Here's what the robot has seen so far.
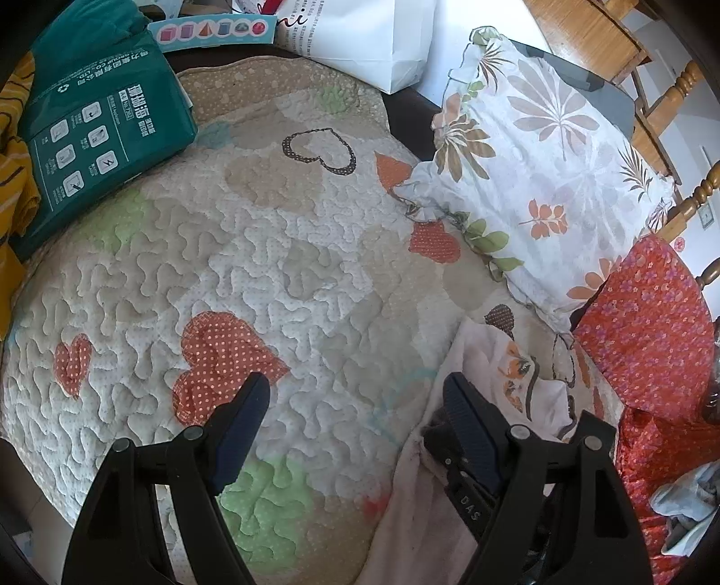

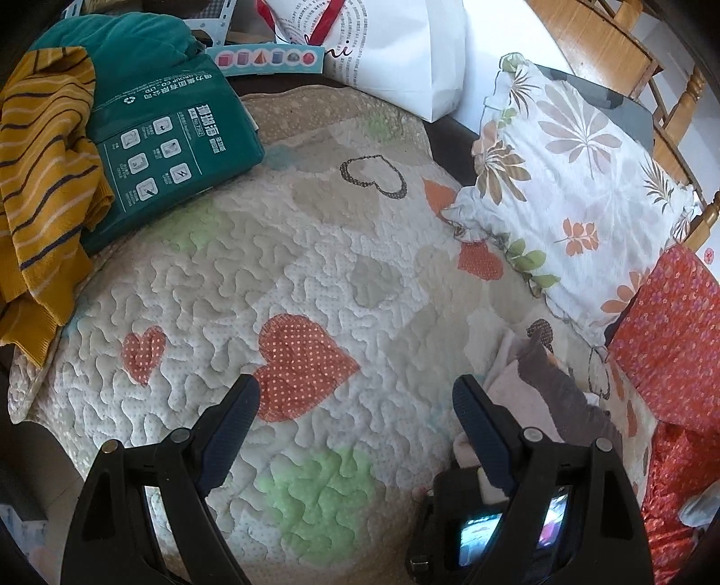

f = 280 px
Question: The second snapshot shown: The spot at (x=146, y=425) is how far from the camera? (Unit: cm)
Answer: 14.0 cm

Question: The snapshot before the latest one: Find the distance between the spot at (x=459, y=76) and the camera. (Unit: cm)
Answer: 33.9 cm

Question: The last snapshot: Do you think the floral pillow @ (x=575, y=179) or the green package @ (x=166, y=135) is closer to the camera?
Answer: The green package

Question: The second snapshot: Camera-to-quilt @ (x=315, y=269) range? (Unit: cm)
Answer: 26.8 cm

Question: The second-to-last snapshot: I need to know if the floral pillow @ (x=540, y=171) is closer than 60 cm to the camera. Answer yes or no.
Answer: Yes

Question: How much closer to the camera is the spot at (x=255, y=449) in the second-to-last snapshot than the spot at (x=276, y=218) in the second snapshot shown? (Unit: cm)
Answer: 11.4 cm

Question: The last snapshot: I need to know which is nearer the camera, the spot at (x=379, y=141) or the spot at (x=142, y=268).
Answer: The spot at (x=142, y=268)

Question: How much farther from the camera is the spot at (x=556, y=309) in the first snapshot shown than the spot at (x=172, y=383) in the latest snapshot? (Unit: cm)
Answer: 25.1 cm

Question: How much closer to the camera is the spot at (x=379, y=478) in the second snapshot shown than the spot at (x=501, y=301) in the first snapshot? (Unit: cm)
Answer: 20.0 cm

